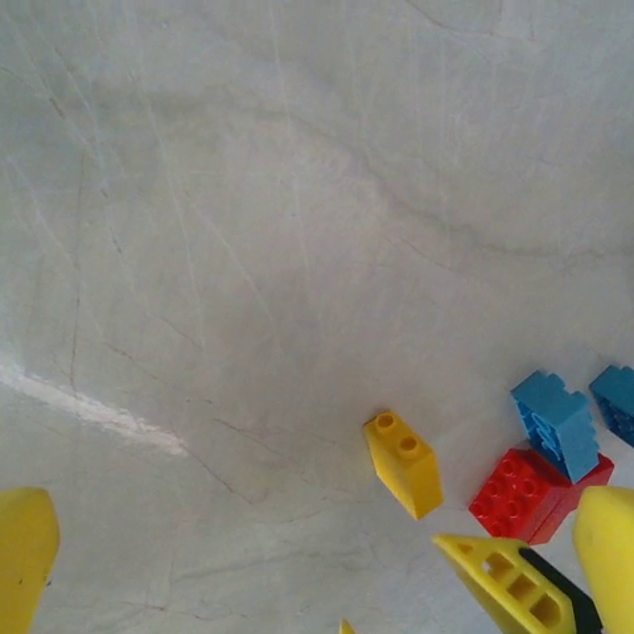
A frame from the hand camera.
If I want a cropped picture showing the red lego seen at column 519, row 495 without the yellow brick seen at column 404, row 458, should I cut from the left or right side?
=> left
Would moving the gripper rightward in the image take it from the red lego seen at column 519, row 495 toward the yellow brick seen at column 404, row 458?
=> no
